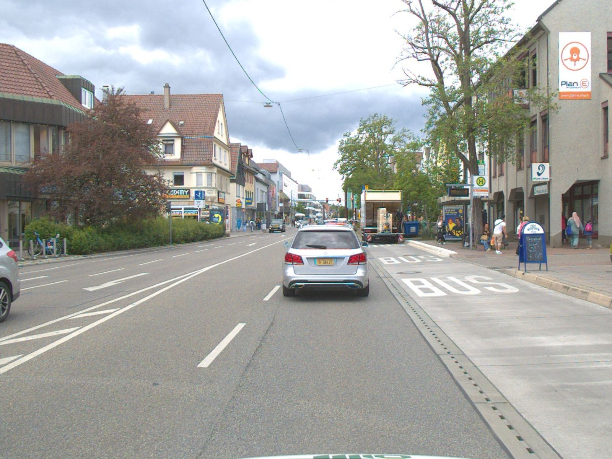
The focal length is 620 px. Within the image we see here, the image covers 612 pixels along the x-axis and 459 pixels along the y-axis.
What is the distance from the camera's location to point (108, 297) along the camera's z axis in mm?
12792

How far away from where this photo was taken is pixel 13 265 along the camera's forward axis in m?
10.1

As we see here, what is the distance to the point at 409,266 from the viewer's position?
68.1ft

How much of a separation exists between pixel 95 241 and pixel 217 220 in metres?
28.5

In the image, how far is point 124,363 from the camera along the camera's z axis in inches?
265

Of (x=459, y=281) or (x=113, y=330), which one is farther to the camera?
(x=459, y=281)

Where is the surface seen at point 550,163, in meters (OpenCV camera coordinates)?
(11.54, -2.96, 28.70)

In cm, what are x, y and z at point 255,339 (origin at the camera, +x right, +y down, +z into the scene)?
(-66, 139, 819)

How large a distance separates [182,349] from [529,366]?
4.06 m

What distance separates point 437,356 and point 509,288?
6793mm

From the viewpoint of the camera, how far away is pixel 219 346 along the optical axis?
770cm

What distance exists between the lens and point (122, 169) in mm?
33249

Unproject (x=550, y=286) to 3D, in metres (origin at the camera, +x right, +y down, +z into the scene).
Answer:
(5.33, 1.18, 13.29)

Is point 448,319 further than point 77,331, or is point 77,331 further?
point 448,319

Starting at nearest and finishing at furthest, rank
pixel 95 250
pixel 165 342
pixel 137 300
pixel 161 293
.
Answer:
pixel 165 342 → pixel 137 300 → pixel 161 293 → pixel 95 250

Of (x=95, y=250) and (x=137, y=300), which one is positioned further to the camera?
(x=95, y=250)

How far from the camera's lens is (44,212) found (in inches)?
1262

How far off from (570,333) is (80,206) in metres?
27.4

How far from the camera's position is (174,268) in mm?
20543

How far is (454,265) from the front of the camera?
20084mm

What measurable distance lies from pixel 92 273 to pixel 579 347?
52.2ft

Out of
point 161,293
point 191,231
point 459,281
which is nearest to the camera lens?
point 161,293

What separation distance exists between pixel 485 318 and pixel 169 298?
20.4ft
